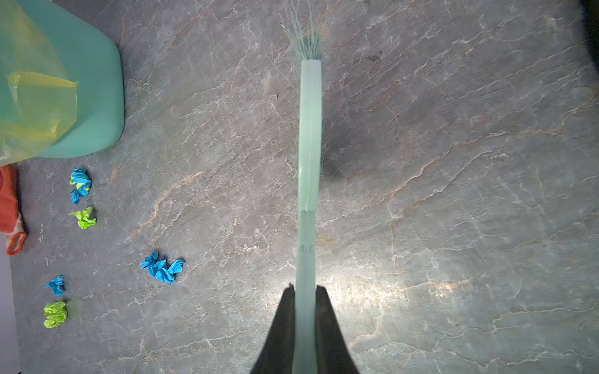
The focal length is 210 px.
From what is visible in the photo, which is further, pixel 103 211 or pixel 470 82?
pixel 103 211

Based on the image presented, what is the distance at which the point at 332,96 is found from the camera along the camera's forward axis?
0.225 metres

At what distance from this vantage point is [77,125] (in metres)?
0.279

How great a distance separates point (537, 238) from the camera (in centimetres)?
16.8

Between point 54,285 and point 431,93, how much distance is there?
26.75 inches

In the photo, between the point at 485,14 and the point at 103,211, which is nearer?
the point at 485,14

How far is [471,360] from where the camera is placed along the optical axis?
0.183 meters

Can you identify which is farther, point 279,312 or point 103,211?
point 103,211

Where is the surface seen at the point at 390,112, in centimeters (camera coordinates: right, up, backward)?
(8.5, 6.2, -20.6)

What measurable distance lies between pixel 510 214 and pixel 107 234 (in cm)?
54.1

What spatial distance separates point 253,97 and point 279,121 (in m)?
0.047

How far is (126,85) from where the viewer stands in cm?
34.1

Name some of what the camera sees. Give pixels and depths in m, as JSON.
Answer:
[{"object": "desk", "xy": [454, 194], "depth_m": 0.188}, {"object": "back bin", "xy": [97, 97], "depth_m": 0.294}, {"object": "brush", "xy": [310, 129], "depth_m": 0.091}]

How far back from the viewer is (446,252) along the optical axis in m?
0.189

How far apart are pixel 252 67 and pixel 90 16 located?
36.9 centimetres

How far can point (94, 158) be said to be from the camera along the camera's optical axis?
37.0 centimetres

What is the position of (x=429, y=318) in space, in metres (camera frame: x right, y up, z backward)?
(0.117, -0.119, -0.194)

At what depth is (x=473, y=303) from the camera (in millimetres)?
183
